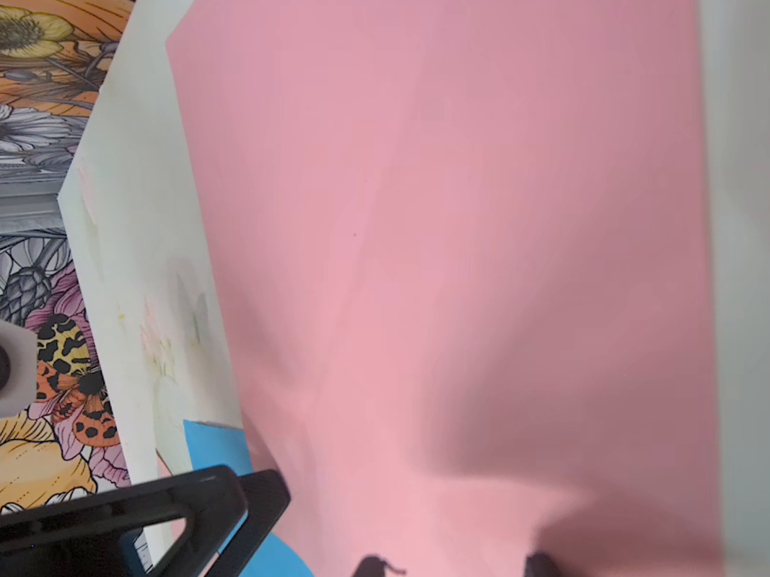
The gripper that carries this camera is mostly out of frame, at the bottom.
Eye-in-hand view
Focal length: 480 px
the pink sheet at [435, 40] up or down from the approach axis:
up
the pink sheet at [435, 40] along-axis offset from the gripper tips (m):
0.03
